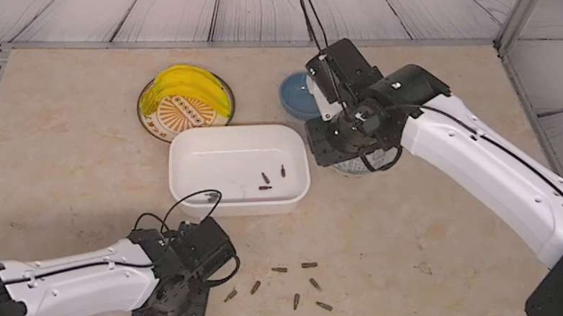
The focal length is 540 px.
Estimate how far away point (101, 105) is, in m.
1.126
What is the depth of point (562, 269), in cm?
44.1
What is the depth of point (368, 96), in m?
0.585
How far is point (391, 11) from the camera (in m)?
1.211
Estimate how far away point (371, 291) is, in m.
0.880
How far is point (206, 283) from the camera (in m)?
0.785
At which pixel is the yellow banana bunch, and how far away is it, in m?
(179, 80), 1.093 m
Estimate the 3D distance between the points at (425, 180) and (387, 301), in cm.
24.6
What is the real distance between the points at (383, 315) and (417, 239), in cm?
15.1
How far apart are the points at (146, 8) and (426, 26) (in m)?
0.635
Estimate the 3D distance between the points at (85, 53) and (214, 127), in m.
0.367
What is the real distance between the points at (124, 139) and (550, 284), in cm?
77.5
